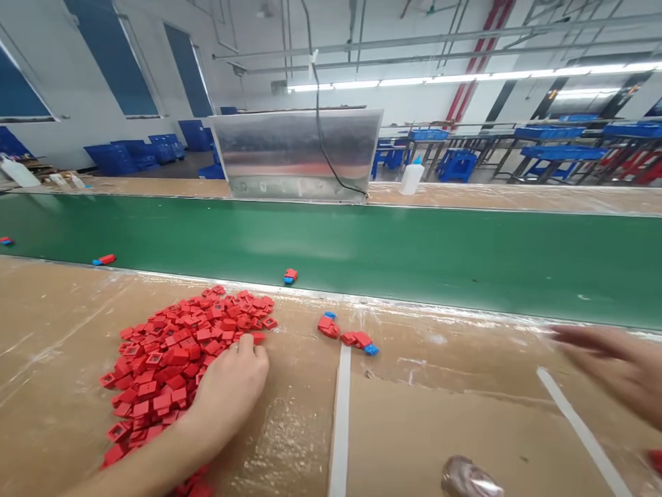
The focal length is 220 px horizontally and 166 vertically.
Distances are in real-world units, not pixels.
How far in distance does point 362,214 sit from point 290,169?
0.389 meters

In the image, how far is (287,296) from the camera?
17.78 inches

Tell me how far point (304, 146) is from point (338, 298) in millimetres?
729

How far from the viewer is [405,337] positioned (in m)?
0.390

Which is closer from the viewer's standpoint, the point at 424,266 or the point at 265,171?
the point at 265,171

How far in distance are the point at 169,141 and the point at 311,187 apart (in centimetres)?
627.1

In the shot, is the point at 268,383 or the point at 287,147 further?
the point at 287,147

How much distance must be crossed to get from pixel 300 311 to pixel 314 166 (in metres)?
0.743

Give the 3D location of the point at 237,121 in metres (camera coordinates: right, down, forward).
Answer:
(-0.330, -0.587, 0.738)

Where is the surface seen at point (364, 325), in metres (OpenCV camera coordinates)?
(0.056, 0.180, 0.404)

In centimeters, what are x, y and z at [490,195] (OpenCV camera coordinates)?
(68.5, -30.8, 112.2)

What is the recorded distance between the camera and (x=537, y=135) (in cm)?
323.2

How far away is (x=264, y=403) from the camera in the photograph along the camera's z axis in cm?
27.3

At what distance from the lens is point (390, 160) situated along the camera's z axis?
464.4 centimetres

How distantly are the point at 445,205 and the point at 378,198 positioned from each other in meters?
0.261

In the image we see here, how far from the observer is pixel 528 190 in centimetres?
120.5

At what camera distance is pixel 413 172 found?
3.326ft

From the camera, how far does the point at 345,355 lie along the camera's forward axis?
34.9 centimetres

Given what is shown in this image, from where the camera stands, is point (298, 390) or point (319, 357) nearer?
point (298, 390)

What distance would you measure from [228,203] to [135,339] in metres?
0.811

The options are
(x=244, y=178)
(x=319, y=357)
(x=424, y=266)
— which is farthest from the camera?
(x=424, y=266)

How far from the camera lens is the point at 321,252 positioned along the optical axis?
105.3cm

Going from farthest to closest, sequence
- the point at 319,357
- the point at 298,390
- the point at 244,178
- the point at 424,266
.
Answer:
the point at 424,266 → the point at 244,178 → the point at 319,357 → the point at 298,390
